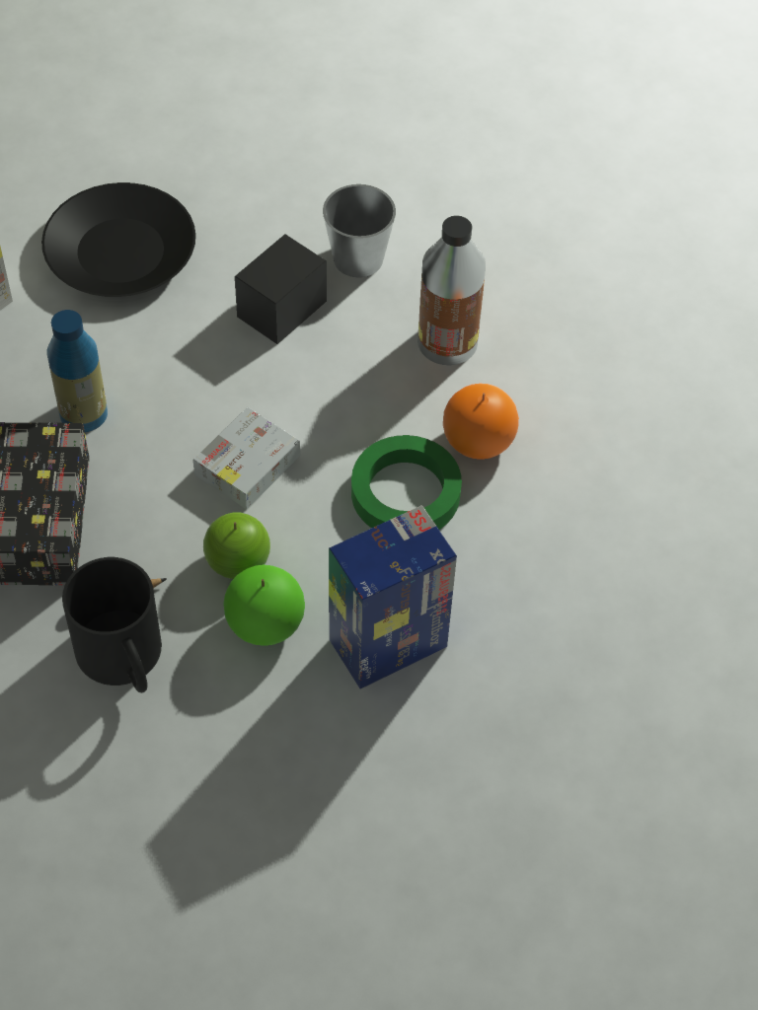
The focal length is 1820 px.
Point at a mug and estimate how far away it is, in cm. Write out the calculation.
Location: (113, 608)
Edge pixels: (101, 557), (122, 685)
Size in the image = √((122 - 101)² + (685 - 557)²) = 130 px
Real size ≈ 12.5 cm
Distance = focal length · real size / size in the image = 1820 · 12.5 / 130 = 175.0 cm
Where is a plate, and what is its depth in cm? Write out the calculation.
Location: (118, 240)
Edge pixels: (41, 239), (194, 239)
Size in the image = 194 - 41 = 153 px
Real size ≈ 16.8 cm
Distance = focal length · real size / size in the image = 1820 · 16.8 / 153 = 199.8 cm
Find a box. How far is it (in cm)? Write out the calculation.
Location: (280, 288)
Edge pixels: (243, 321), (318, 255)
Size in the image = √((318 - 243)² + (321 - 255)²) = 100 px
Real size ≈ 10.9 cm
Distance = focal length · real size / size in the image = 1820 · 10.9 / 100 = 198.4 cm
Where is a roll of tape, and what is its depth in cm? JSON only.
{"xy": [411, 454], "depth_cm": 185.6}
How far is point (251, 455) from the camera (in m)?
1.836
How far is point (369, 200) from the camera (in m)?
1.993
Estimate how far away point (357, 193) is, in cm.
198.8
